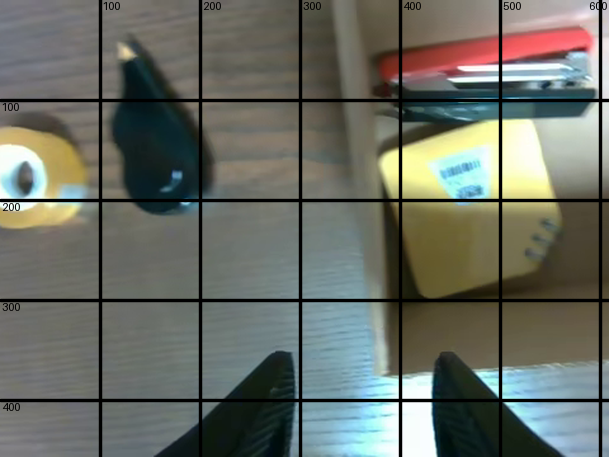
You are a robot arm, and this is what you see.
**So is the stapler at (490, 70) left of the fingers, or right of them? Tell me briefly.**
Going by the photo, right.

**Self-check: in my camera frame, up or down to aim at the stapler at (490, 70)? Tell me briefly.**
Up in the wrist-cam view.

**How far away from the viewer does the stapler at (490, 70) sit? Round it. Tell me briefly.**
About 20 centimeters from the camera.

